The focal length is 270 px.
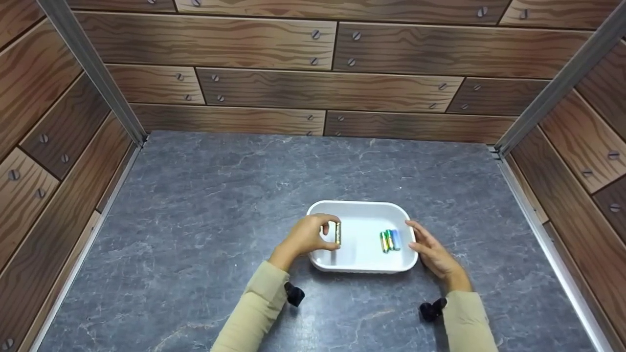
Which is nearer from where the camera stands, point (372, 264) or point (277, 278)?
point (277, 278)

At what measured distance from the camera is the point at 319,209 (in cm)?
66.0

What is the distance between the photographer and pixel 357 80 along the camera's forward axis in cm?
70.9

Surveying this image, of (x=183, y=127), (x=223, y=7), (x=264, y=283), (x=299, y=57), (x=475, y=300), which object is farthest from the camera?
(x=183, y=127)

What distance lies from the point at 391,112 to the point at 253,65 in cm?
42.0

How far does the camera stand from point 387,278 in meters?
0.609

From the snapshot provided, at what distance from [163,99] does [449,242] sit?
2.851ft

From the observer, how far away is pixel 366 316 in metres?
0.558

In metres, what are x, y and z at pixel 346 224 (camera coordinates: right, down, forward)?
(0.108, 0.136, 0.663)

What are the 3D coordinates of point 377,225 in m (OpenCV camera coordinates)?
(0.187, 0.139, 0.665)

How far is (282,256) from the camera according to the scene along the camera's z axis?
0.488 m

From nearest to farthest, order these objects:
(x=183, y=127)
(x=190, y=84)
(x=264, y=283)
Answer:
(x=264, y=283)
(x=190, y=84)
(x=183, y=127)

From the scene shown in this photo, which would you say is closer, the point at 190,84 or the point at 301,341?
the point at 301,341

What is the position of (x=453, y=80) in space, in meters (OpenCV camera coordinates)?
(0.397, -0.238, 0.704)

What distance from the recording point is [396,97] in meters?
0.751

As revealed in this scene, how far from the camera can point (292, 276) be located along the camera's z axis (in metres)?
0.600

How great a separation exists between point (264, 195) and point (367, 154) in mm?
341

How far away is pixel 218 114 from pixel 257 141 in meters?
0.143

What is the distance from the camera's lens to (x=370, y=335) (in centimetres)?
53.7

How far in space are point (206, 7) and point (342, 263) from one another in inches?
25.33

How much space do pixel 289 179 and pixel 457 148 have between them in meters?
0.556

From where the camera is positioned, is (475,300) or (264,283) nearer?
(264,283)

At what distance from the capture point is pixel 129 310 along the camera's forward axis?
55.4cm
